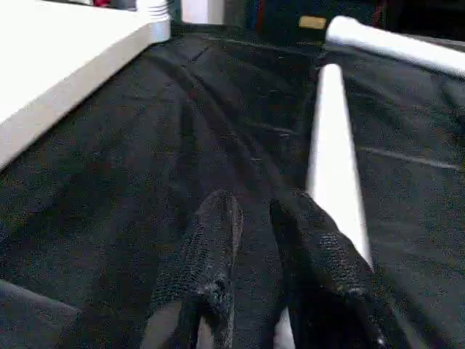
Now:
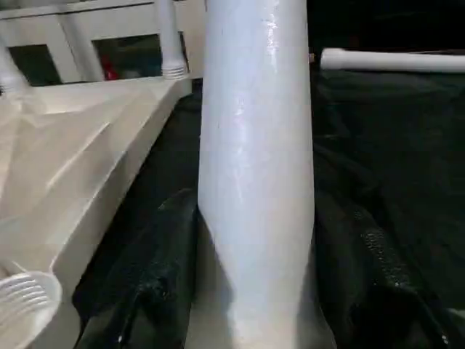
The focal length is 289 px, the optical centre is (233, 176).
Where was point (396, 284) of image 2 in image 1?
on the gripper
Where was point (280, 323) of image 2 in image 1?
out of view
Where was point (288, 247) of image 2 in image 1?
out of view
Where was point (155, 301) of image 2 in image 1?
on the gripper
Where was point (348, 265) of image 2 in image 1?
on the gripper
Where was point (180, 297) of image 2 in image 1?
on the gripper
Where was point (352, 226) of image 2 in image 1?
on the gripper
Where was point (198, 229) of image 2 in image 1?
on the gripper
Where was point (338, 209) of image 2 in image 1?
on the gripper
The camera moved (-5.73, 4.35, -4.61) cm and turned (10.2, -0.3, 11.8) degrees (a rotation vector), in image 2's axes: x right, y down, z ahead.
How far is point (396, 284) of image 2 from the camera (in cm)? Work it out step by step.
Match in image 1: it moves with the camera, so can't triangulate
Estimated depth ≈ 5.8 cm
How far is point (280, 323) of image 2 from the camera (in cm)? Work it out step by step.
Match in image 1: out of view, so can't triangulate
Estimated depth ≈ 7.9 cm
